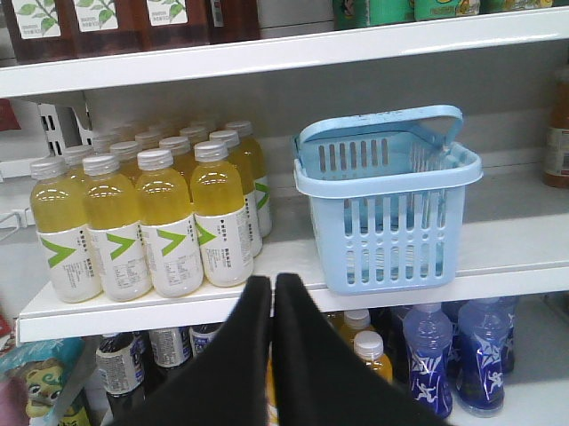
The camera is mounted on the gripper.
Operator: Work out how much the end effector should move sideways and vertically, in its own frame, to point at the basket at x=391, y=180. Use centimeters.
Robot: right by 12.2 cm, down by 7.8 cm
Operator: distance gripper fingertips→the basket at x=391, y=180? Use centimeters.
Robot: 34.4 cm
